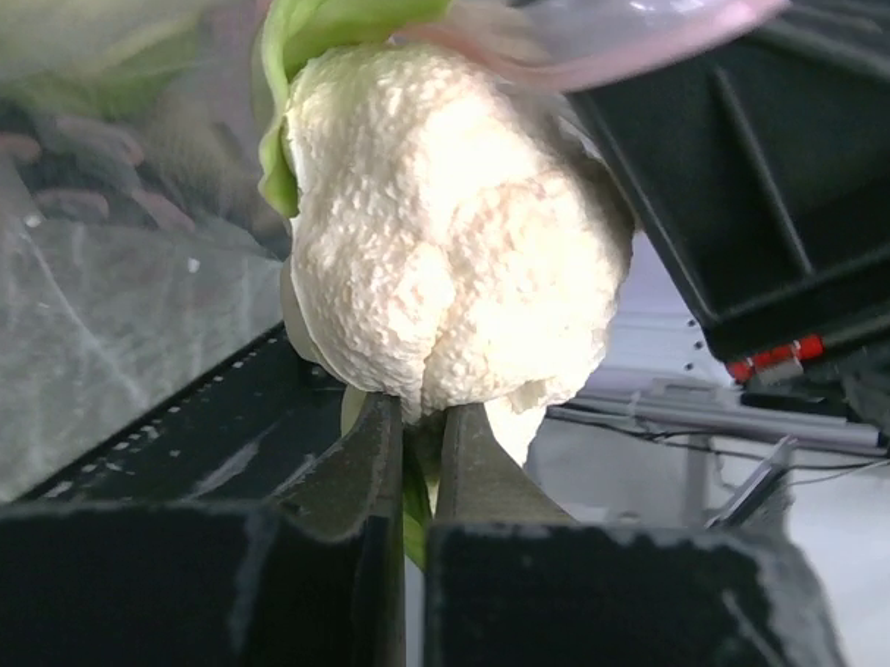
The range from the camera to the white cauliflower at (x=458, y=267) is 11.7 cm.
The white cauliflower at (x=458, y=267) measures 8.0 cm across.
